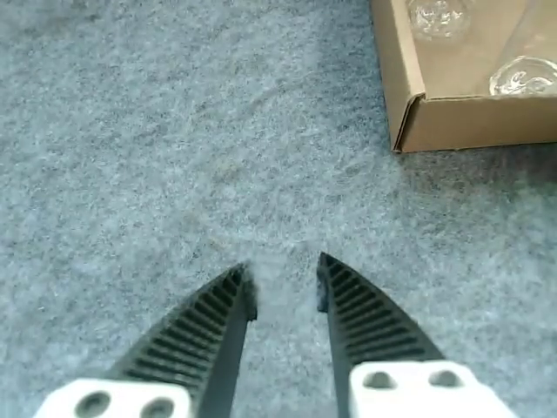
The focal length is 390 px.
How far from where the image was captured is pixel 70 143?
0.198 meters

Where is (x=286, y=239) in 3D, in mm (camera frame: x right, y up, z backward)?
(4, -14, -168)

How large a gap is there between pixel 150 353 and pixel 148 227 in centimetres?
9.7

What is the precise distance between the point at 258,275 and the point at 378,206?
0.059m

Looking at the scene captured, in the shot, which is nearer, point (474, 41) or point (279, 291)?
point (279, 291)

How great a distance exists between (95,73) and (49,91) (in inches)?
1.04

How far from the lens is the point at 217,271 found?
0.166 m

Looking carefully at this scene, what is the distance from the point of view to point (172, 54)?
21.3 centimetres

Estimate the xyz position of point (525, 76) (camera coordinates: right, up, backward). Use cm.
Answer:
(11.7, 6.2, -18.6)

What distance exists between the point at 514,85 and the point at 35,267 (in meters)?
0.234

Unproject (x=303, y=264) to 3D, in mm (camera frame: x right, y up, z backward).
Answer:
(11, -24, -163)

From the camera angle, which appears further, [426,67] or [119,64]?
[119,64]

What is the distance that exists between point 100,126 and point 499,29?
208mm

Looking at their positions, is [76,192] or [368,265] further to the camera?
[76,192]

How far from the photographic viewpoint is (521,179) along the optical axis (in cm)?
16.8

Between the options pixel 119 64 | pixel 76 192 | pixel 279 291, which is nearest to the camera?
pixel 279 291

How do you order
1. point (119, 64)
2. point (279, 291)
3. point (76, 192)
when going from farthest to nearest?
point (119, 64), point (76, 192), point (279, 291)

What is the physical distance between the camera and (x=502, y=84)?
0.186 metres

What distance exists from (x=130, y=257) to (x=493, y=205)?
0.156m

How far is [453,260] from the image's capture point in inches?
6.22

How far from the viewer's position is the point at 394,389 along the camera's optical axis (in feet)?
0.241

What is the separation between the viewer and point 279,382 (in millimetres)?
148

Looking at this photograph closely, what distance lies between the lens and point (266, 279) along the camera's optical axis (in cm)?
16.2
